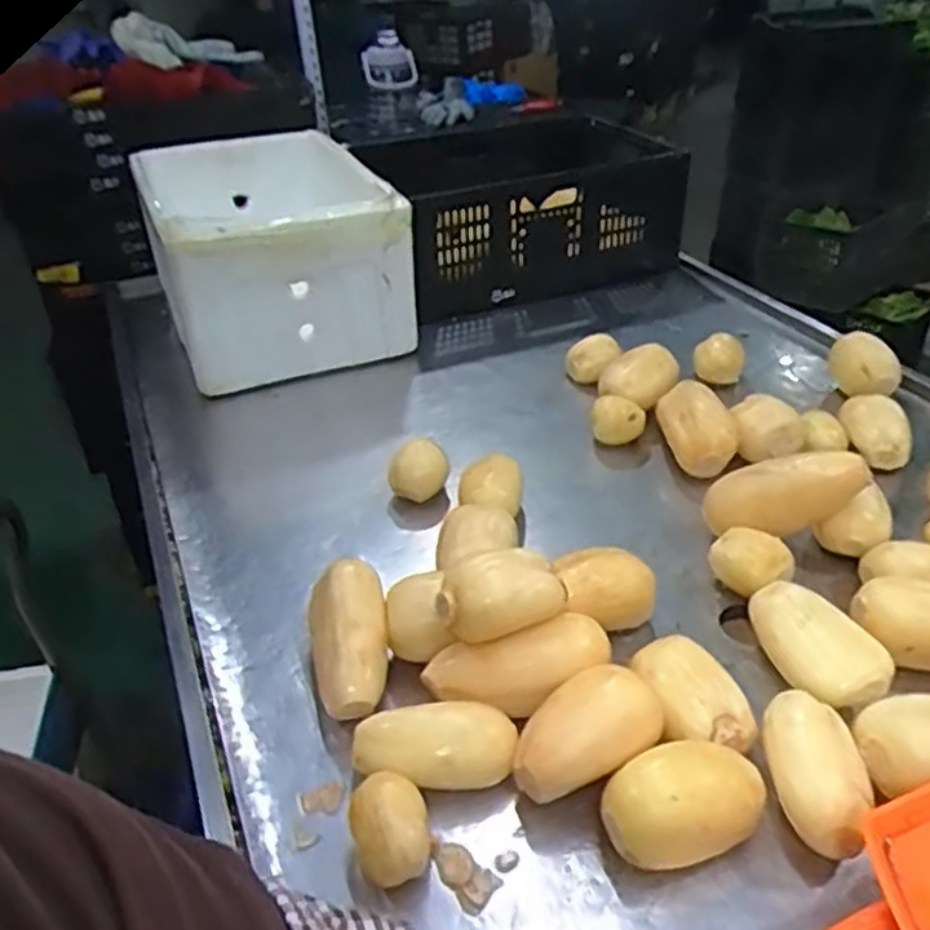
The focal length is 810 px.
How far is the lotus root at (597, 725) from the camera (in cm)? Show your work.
Edges: (514, 779), (653, 690)
Physical size ≈ 13.8 cm
Size in pixels = √((653 − 514)² + (779 − 690)²) = 165 px
Distance from the camera = focal length × physical size ÷ size in pixels = 810 × 13.8 ÷ 165 = 67.7 cm
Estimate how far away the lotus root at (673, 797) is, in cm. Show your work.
Edges: (600, 805), (765, 805)
Physical size ≈ 12.8 cm
Size in pixels = 765 − 600 = 165 px
Distance from the camera = focal length × physical size ÷ size in pixels = 810 × 12.8 ÷ 165 = 62.8 cm
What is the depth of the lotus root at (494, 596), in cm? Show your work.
Edges: (439, 616), (553, 572)
Physical size ≈ 11.0 cm
Size in pixels = √((553 − 439)² + (616 − 572)²) = 122 px
Distance from the camera = focal length × physical size ÷ size in pixels = 810 × 11.0 ÷ 122 = 73.0 cm
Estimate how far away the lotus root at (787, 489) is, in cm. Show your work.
Edges: (703, 511), (872, 478)
Physical size ≈ 19.1 cm
Size in pixels = √((872 − 703)² + (511 − 478)²) = 172 px
Distance from the camera = focal length × physical size ÷ size in pixels = 810 × 19.1 ÷ 172 = 89.9 cm
